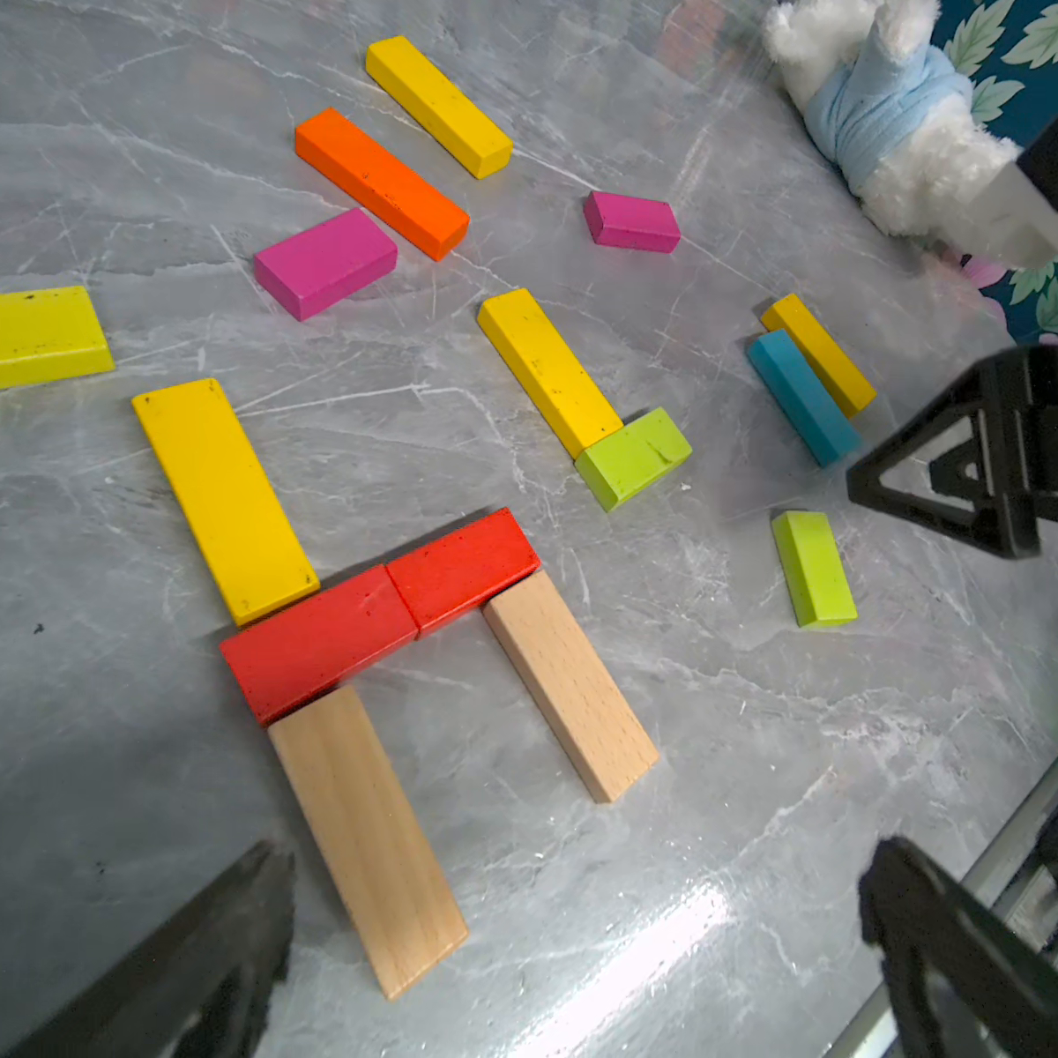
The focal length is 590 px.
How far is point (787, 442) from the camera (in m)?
0.38
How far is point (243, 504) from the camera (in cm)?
22.0
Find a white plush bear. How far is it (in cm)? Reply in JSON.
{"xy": [878, 90], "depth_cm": 45.5}
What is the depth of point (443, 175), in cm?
34.7
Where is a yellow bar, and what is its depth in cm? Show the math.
Position in the image: (249, 545)
Opposite edges: (173, 387), (279, 607)
Apparent size = √((279 − 173)² + (607 − 387)²) = 244 px
Actual size ≈ 9.1 cm
Depth = focal length × actual size / apparent size = 590 × 9.1 / 244 = 22.0 cm
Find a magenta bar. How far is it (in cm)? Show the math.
Position in the image: (319, 266)
Opposite edges: (270, 293), (382, 231)
Apparent size = √((382 − 270)² + (293 − 231)²) = 128 px
Actual size ≈ 6.2 cm
Depth = focal length × actual size / apparent size = 590 × 6.2 / 128 = 28.6 cm
